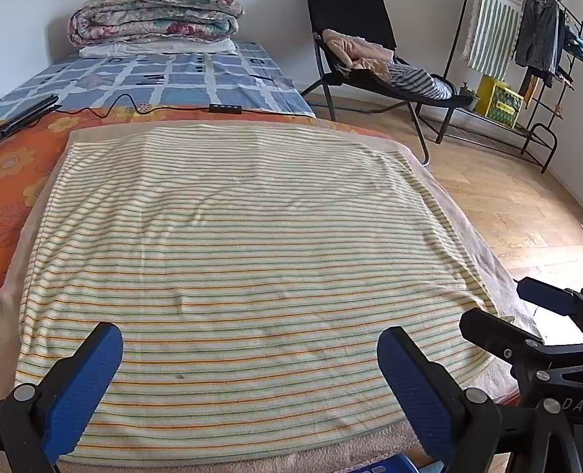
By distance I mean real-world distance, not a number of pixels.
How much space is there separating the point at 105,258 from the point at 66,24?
1.471 meters

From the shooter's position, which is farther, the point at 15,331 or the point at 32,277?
the point at 32,277

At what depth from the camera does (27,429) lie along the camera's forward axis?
0.136 feet

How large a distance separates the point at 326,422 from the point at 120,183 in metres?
0.348

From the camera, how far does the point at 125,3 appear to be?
85.2cm

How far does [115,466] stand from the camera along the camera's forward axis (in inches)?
5.89

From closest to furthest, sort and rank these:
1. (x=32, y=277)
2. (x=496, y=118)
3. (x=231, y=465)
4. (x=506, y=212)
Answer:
(x=231, y=465)
(x=32, y=277)
(x=506, y=212)
(x=496, y=118)

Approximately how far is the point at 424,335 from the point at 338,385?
0.376 feet

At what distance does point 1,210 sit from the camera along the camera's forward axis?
0.288 meters

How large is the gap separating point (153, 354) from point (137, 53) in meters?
1.276

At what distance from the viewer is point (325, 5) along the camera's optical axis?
134.3 cm

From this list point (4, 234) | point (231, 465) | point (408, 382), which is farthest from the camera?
point (4, 234)

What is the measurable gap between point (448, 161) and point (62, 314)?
1.757 m

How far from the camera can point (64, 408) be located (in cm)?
5.6

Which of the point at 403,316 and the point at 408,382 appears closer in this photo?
the point at 408,382

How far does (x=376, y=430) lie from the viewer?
0.707 ft

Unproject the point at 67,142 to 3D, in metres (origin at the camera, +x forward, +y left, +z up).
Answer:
(0.405, 0.358, 0.157)

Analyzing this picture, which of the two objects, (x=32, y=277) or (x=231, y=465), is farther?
(x=32, y=277)

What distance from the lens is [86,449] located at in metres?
0.147

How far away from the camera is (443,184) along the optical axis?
1298 mm

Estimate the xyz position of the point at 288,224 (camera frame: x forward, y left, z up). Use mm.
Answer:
(364, 4, 14)

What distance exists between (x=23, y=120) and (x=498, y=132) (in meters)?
2.973

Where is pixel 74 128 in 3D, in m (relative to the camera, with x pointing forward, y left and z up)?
(0.461, 0.395, 0.206)
